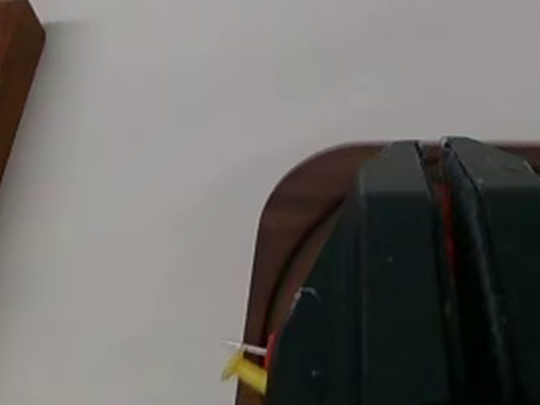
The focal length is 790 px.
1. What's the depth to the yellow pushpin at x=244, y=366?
That's 16.6 centimeters.
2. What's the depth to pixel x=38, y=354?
That's 18.2 centimeters.
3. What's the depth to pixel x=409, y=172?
That's 7.9 centimeters.
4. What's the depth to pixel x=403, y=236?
That's 7.0 centimeters.
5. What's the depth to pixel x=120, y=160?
That's 20.8 centimeters.
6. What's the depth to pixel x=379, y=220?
That's 7.2 centimeters.
